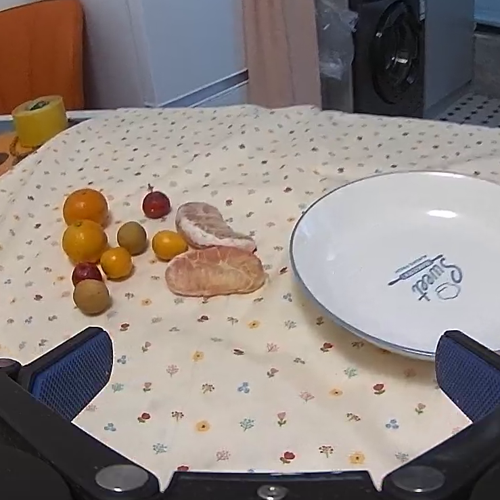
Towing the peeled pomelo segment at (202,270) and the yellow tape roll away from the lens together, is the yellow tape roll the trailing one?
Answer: no
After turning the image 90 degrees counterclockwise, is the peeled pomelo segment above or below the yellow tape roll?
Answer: above
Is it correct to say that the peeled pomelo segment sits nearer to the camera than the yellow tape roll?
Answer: yes
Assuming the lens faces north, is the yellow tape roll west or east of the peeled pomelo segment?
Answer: west
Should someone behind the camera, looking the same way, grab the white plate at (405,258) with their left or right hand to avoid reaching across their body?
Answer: right
